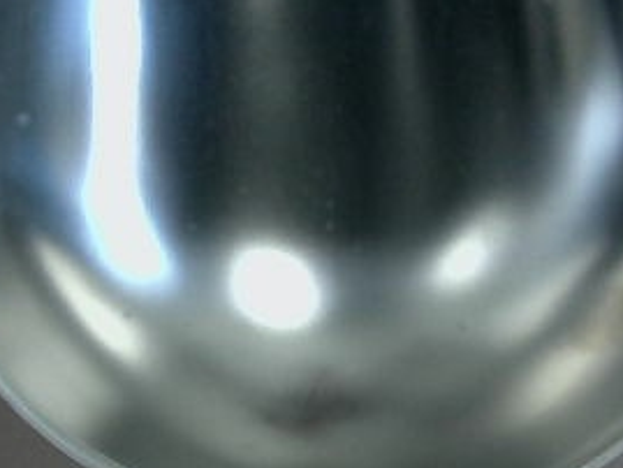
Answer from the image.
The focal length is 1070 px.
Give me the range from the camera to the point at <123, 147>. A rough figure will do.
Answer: ~0.13 metres.
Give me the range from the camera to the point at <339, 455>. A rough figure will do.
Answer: ~0.13 metres.
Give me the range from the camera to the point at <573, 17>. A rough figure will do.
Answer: ~0.14 metres.
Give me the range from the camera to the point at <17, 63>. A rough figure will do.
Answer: ~0.13 metres.
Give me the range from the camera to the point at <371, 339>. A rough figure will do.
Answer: ~0.13 metres.
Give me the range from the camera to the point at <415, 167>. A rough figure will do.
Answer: ~0.14 metres.
